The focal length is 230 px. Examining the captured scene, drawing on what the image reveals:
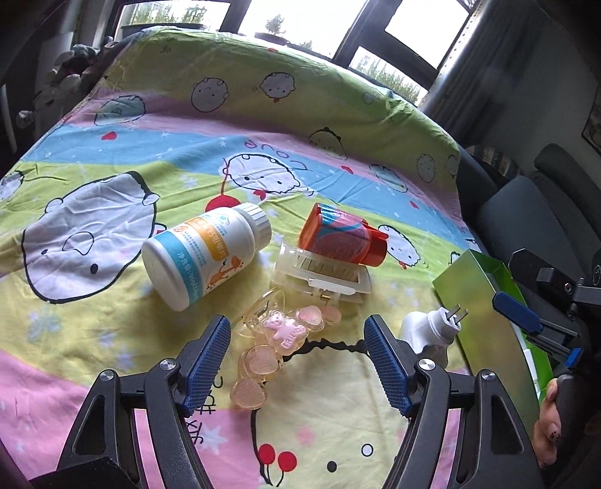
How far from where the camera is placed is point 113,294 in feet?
0.422

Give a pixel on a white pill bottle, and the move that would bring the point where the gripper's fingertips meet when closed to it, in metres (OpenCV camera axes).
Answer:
(204,254), offset (-0.056, -0.037, 0.001)

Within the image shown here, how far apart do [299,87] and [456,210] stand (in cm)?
55.3

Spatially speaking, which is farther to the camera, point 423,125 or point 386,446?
point 423,125

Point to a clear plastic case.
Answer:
[321, 276]

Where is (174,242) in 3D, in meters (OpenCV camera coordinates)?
(-0.073, -0.009, 0.122)

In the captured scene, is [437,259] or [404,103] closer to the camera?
[437,259]

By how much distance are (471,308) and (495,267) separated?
7.77 inches

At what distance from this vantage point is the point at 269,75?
1.232ft

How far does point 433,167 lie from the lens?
0.550 meters

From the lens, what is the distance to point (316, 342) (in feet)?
0.567

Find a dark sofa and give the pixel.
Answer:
(526, 210)

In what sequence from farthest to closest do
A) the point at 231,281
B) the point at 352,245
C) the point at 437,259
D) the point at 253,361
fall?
the point at 437,259, the point at 352,245, the point at 231,281, the point at 253,361

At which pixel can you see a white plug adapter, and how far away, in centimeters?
(430, 331), 16.8 centimeters

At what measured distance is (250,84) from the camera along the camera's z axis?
0.372 m

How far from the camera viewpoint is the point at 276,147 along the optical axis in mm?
363

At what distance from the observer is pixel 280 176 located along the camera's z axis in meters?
0.299

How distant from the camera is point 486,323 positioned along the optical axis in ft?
0.632

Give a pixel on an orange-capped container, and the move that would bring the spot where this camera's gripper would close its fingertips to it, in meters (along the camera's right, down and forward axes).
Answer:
[344, 234], offset (0.040, -0.054, 0.068)

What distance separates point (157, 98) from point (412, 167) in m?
0.626

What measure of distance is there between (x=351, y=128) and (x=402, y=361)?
1.776 ft

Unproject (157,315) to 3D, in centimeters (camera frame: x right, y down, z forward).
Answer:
(-9.8, 4.1, 13.7)

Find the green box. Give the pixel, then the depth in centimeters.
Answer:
(477,289), 21.2 centimeters
